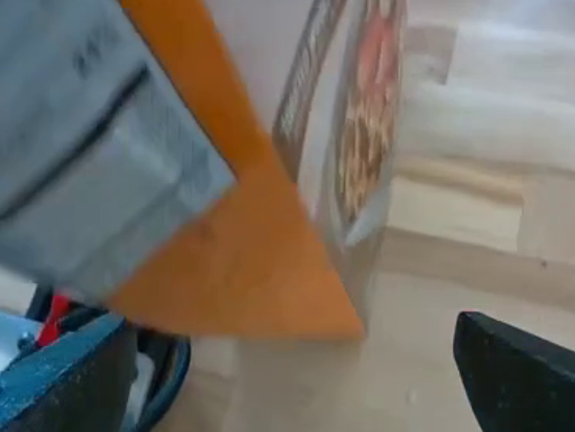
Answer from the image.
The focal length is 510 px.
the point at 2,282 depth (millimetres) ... 272
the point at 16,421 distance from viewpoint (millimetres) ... 58
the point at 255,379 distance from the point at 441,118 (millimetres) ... 168
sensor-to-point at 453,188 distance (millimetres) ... 266
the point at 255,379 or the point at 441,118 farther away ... point at 441,118
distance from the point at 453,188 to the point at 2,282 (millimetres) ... 251
